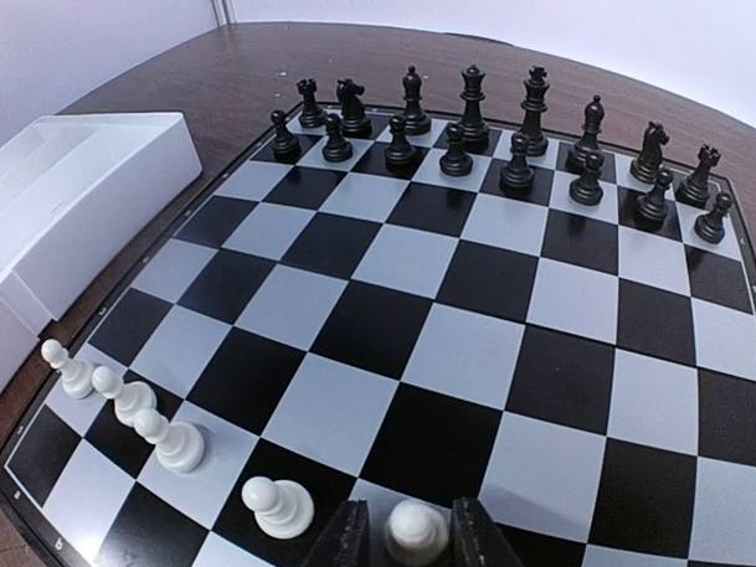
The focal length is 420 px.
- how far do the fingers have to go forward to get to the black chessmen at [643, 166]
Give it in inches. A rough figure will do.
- That'd be 5 in.
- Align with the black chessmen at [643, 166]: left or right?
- Pretty sure it's right.
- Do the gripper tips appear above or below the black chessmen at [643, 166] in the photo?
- The gripper tips appear below the black chessmen at [643, 166] in the photo.
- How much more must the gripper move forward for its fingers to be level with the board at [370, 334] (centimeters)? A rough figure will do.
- Still 6 cm.
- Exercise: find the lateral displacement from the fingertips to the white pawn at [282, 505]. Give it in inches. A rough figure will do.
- Probably 1 in to the left.
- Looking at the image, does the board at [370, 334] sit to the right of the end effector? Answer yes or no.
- no
